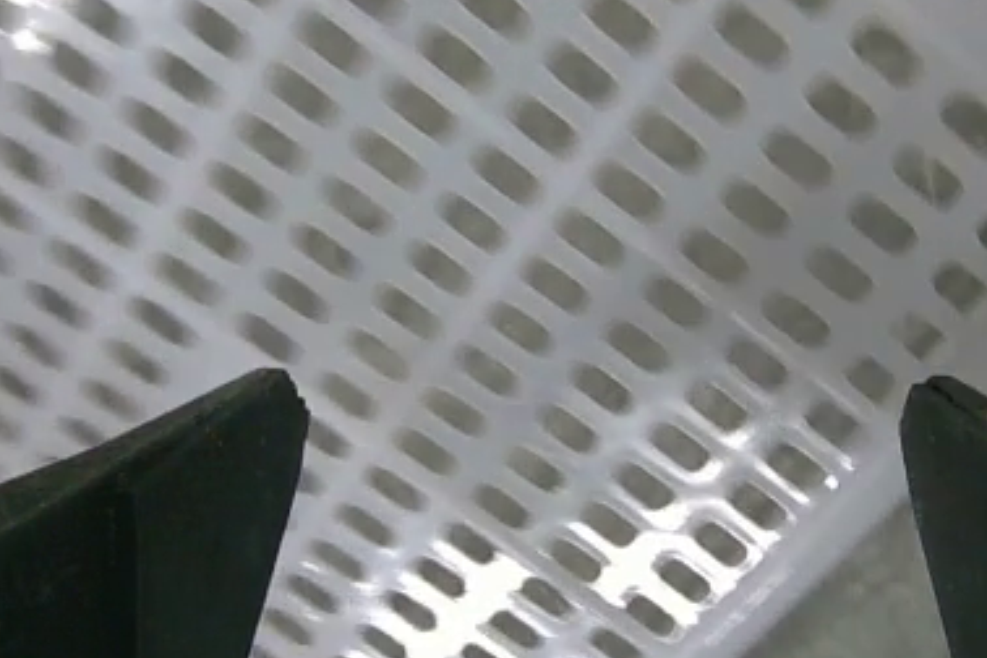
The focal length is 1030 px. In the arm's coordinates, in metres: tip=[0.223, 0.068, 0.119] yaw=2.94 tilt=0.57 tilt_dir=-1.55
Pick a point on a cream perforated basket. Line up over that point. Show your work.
Cream perforated basket: at (398, 30)
Spot straight below the gripper: (694, 197)
Gap right in the image ≈ -0.073 m
Gap up in the image ≈ 0.040 m
Image right, in the arm's axes = (cos(yaw), sin(yaw)) = (cos(2.94), sin(2.94)) = (-0.980, 0.200)
Image up, in the arm's axes = (-sin(yaw), cos(yaw)) = (-0.200, -0.980)
Move = gap right × image right + gap up × image up = -0.073 × (-0.980, 0.200) + 0.040 × (-0.200, -0.980) = (0.064, -0.054) m
Target = tip + move = (0.223, 0.068) + (0.064, -0.054) = (0.287, 0.014) m
Distance to move = √(0.064² + (-0.054)²) = 0.084 m
Lined up before moving (within 0.02 m)? 0.084 ≥ 0.02, so no
